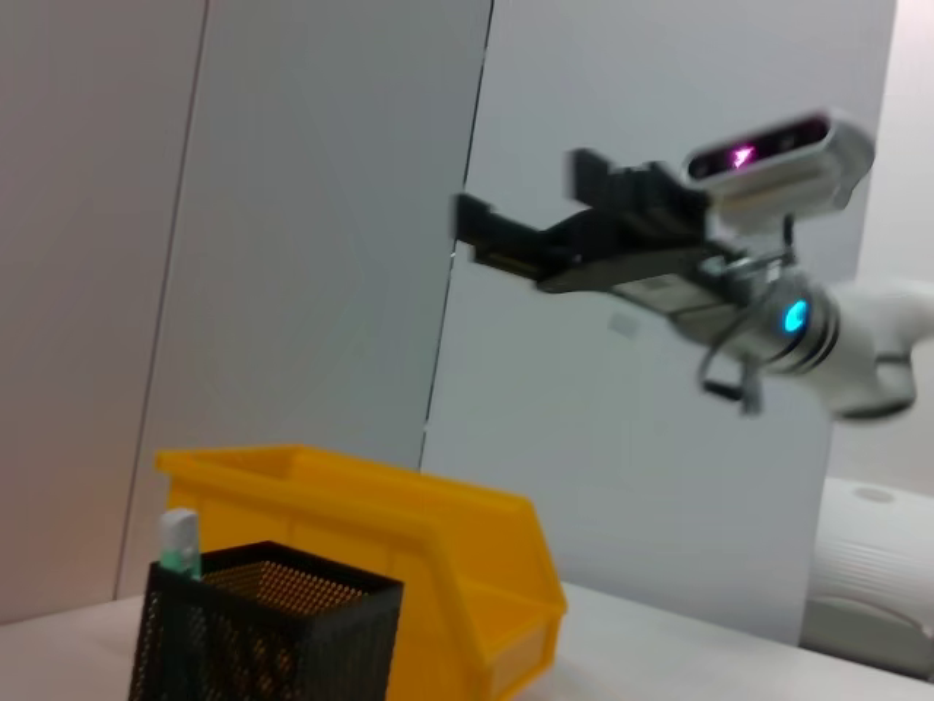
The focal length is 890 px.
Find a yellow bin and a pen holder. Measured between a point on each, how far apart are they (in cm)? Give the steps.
Yellow bin: pixel (437, 555), depth ≈ 44.2 cm
Pen holder: pixel (261, 628), depth ≈ 30.8 cm
Gap across the image ≈ 5.8 cm
Depth gap = 44.2 - 30.8 = 13.4 cm
Distance = √(gap across the image² + depth gap²) = √(5.8² + 13.4²) = 14.6 cm
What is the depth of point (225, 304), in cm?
67.4
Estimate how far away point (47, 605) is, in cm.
57.1
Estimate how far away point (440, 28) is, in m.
0.892
